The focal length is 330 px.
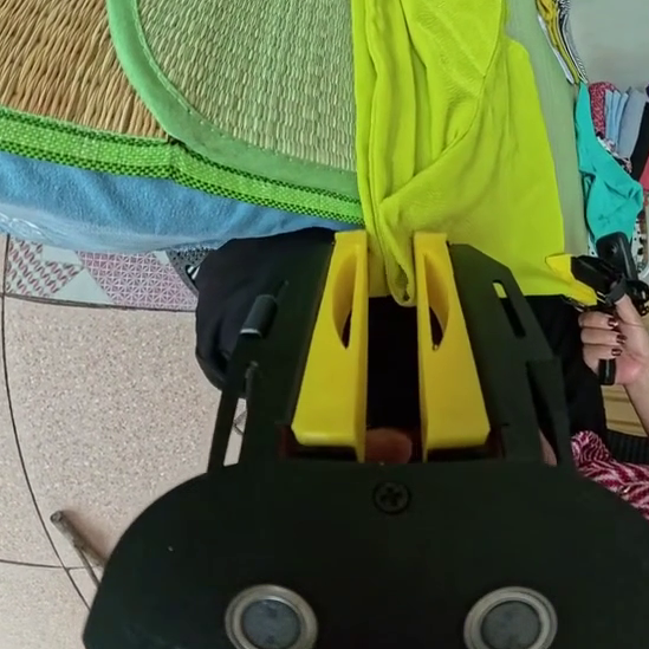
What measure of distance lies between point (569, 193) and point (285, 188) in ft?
2.66

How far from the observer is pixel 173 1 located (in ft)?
0.37

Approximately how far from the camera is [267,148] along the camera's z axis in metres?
0.16

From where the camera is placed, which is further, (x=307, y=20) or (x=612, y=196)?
(x=612, y=196)

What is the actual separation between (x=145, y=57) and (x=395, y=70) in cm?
16.5

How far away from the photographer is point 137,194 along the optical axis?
15.2 cm

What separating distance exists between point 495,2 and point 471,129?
185 millimetres

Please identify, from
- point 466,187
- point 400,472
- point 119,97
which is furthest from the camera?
point 466,187

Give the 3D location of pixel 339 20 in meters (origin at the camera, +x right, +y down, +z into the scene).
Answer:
(0.000, -0.216, 0.173)

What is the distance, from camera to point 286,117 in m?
0.17

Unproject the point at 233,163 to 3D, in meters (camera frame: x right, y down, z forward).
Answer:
(-0.049, -0.078, 0.153)

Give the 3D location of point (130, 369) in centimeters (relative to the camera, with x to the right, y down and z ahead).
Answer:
(-44.7, 12.0, 71.4)

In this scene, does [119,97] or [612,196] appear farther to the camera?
[612,196]

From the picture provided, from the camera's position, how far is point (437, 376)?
7.5 centimetres

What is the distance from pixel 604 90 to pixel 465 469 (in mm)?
1844

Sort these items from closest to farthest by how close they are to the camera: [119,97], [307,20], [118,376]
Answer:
1. [119,97]
2. [307,20]
3. [118,376]

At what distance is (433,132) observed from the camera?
20.6cm

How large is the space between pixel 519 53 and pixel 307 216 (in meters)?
0.42

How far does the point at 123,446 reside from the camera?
72.6 centimetres

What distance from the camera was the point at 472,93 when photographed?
207 mm

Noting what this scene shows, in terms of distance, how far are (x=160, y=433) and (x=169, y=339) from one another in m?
0.24

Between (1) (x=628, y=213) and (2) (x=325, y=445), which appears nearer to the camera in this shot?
(2) (x=325, y=445)

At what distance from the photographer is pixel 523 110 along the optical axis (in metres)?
0.30
